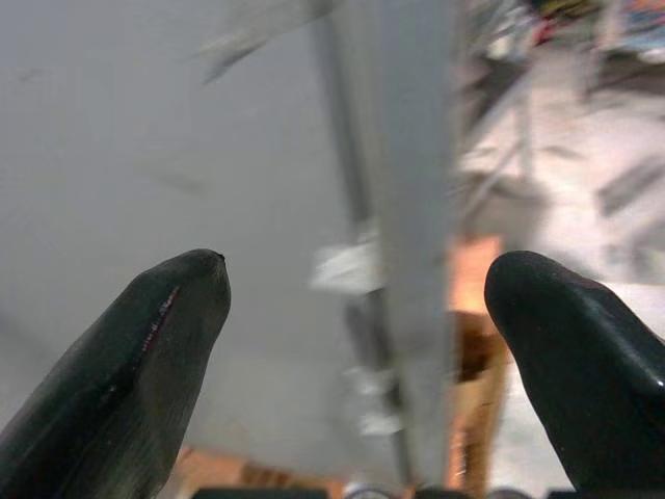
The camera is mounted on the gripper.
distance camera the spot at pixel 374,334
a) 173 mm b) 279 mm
b
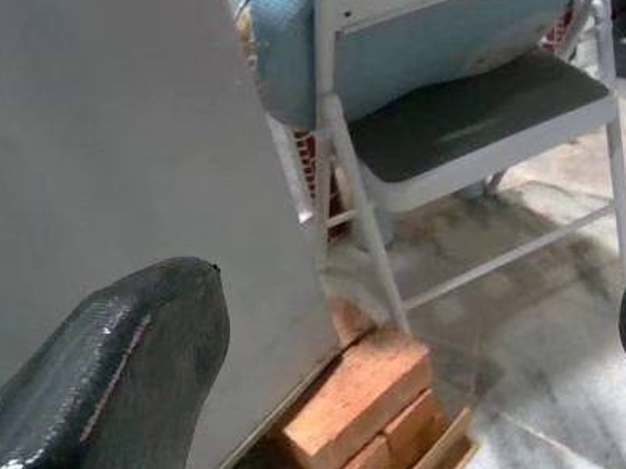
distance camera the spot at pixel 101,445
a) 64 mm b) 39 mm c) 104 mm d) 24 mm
a
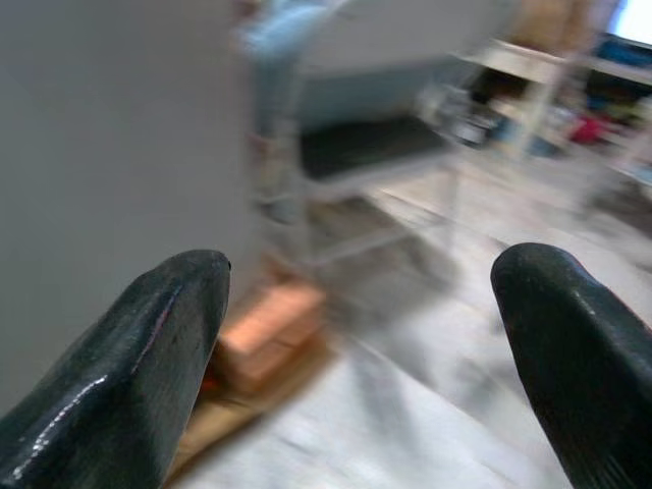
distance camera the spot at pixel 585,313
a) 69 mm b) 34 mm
a
